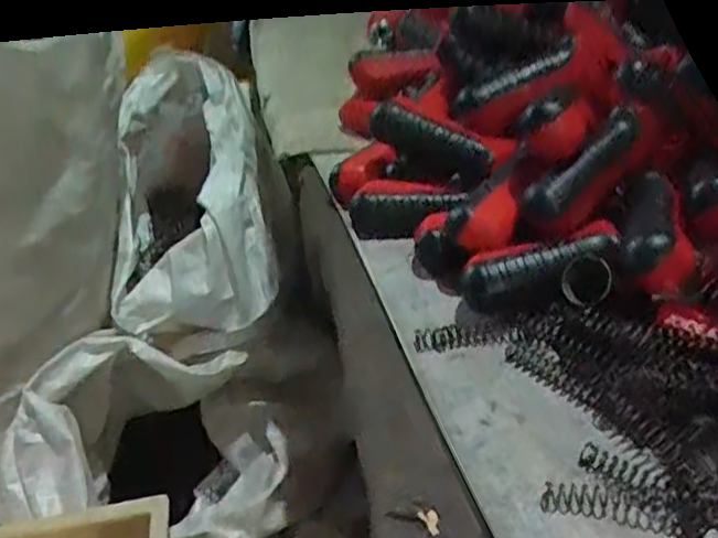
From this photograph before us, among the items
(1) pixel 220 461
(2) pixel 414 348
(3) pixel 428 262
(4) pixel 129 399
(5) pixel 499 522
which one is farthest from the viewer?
(1) pixel 220 461

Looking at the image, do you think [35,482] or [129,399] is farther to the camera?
[129,399]

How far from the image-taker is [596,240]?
475 mm

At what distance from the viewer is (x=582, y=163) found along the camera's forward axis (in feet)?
1.62

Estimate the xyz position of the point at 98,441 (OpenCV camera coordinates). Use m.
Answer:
(-0.313, 0.207, 0.874)

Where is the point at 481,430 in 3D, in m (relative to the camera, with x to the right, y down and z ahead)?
(0.067, 0.089, 0.401)

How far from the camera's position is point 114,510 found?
690mm

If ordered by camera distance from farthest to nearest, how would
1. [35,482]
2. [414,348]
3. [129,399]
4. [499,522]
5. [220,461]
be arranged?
1. [220,461]
2. [129,399]
3. [35,482]
4. [414,348]
5. [499,522]

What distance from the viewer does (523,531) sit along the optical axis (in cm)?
35.0

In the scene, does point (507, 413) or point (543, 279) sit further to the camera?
point (543, 279)

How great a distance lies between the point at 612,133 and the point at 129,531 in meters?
0.57

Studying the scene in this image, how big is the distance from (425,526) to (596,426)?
0.377 ft

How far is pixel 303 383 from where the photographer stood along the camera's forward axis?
0.93 meters

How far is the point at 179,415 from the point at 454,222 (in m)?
0.53

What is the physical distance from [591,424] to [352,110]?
450mm

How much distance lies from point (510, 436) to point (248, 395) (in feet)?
1.89

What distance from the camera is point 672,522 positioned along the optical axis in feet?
1.15

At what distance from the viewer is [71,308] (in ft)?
2.69

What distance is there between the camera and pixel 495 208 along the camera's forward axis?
50.0 centimetres

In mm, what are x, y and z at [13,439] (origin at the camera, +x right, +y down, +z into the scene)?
(-350, 173, 737)

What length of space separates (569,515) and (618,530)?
0.076 ft

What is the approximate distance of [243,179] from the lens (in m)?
0.94

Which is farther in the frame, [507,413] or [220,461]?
[220,461]
